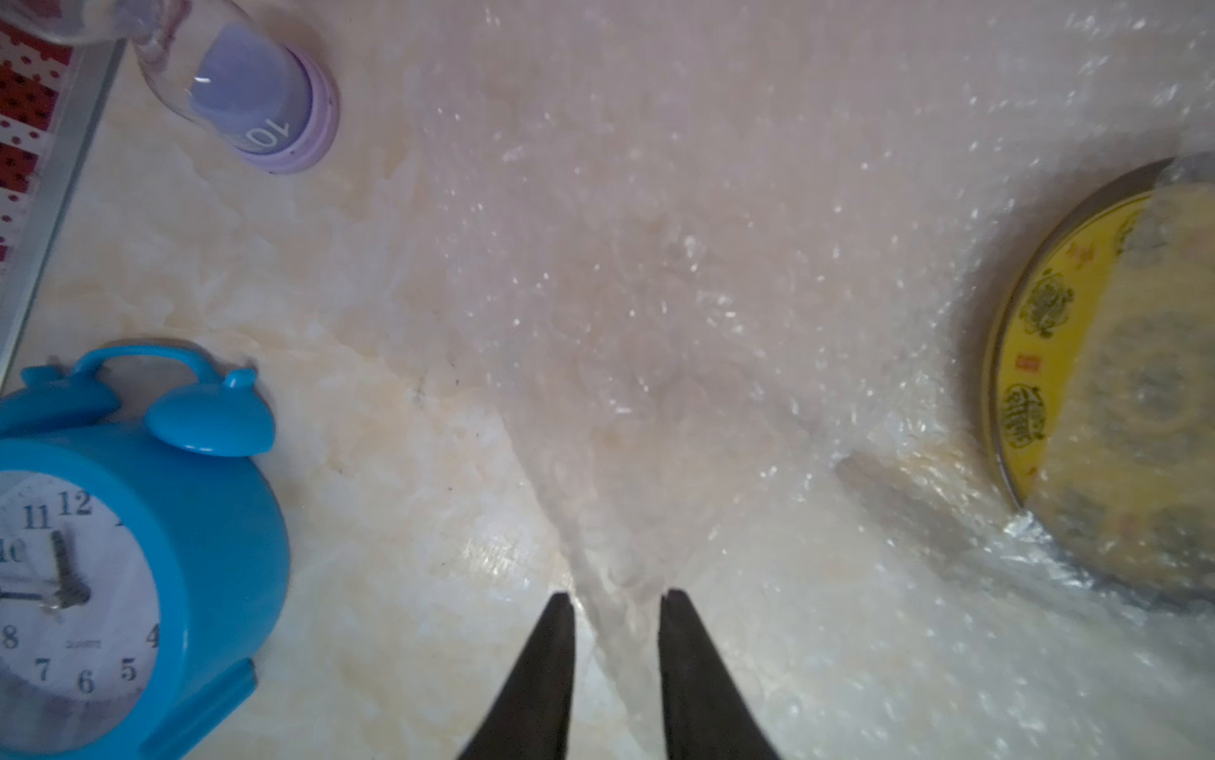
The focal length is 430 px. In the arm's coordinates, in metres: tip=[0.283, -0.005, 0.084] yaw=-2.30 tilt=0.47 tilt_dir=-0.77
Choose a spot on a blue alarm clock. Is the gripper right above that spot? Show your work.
Blue alarm clock: pixel (118, 559)
Where the gripper would land: (608, 510)
Offset right in the picture ≈ -0.157 m
Offset up in the picture ≈ -0.002 m
Picture right, in the arm's axes = (cos(yaw), sin(yaw)) = (cos(-2.30), sin(-2.30)) = (-0.666, -0.746)
Picture up, in the arm's axes = (-sin(yaw), cos(yaw)) = (0.746, -0.666)
Move = offset right × picture right + offset up × picture up = -0.157 × (-0.666, -0.746) + (-0.002) × (0.746, -0.666) = (0.103, 0.118) m
Goal = tip + move = (0.283, -0.005) + (0.103, 0.118) = (0.386, 0.113) m
Distance to move = √(0.103² + 0.118²) = 0.157 m
Lined up (within 0.02 m)? 0.157 ≥ 0.02, so no
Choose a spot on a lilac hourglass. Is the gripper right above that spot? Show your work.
Lilac hourglass: pixel (262, 99)
Where the gripper would land: (608, 510)
Offset right in the picture ≈ -0.118 m
Offset up in the picture ≈ 0.140 m
Picture right, in the arm's axes = (cos(yaw), sin(yaw)) = (cos(-2.30), sin(-2.30)) = (-0.666, -0.746)
Picture up, in the arm's axes = (-sin(yaw), cos(yaw)) = (0.746, -0.666)
Move = offset right × picture right + offset up × picture up = -0.118 × (-0.666, -0.746) + 0.140 × (0.746, -0.666) = (0.183, -0.005) m
Goal = tip + move = (0.283, -0.005) + (0.183, -0.005) = (0.466, -0.010) m
Distance to move = √(0.183² + (-0.005)²) = 0.183 m
Lined up (within 0.02 m)? 0.183 ≥ 0.02, so no
